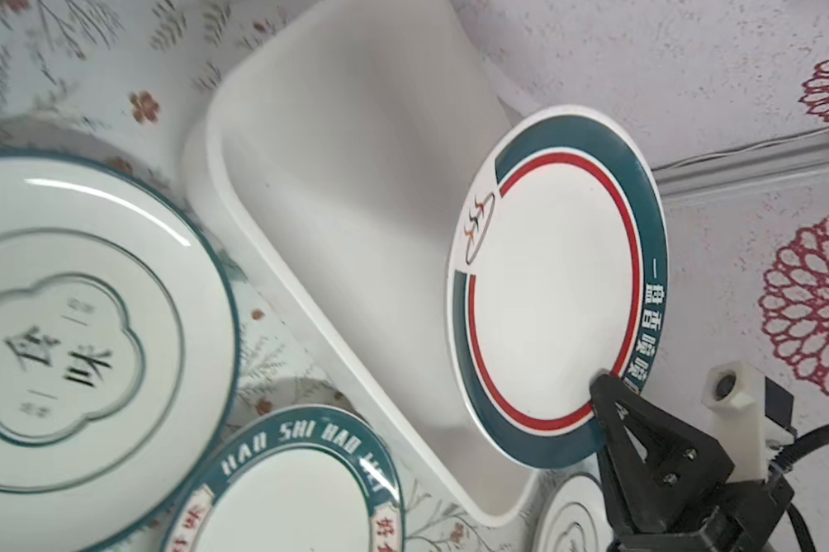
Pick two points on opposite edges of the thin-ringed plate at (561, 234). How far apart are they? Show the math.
True size ≈ 16.8 cm
Edges: (545, 468), (567, 106)
Size in pixels = √((567 - 545)² + (468 - 106)²) = 363 px
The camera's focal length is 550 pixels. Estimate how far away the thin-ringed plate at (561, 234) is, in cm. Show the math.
Depth = focal length × true size / size in pixels = 550 × 16.8 / 363 = 25.5 cm
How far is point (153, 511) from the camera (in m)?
0.29
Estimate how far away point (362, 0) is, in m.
0.37
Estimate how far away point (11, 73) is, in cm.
26.8
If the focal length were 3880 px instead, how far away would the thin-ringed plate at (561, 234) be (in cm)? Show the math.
Depth = focal length × true size / size in pixels = 3880 × 16.8 / 363 = 179.6 cm
